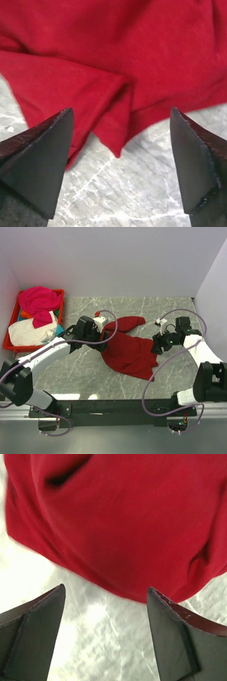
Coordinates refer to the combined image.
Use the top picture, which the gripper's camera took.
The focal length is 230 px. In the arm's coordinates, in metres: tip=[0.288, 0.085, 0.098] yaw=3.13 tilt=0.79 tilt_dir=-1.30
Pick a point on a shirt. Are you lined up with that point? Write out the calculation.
Shirt: at (112, 133)
Going straight down, the gripper lands at: (145, 94)
Gap right in the image: about -0.029 m
Gap up in the image: about -0.036 m
Image right, in the arm's axes = (cos(yaw), sin(yaw)) = (cos(3.13), sin(3.13)) = (-1.000, 0.012)
Image up, in the arm's axes = (-sin(yaw), cos(yaw)) = (-0.012, -1.000)
Move = gap right * image right + gap up * image up = -0.029 * (-1.000, 0.012) + (-0.036) * (-0.012, -1.000) = (0.029, 0.036) m
Goal = tip + move = (0.288, 0.085) + (0.029, 0.036) = (0.317, 0.121) m
Distance to move = sqrt(0.029^2 + 0.036^2) = 0.046 m
Lined up (within 0.02 m)? 0.046 >= 0.02, so no
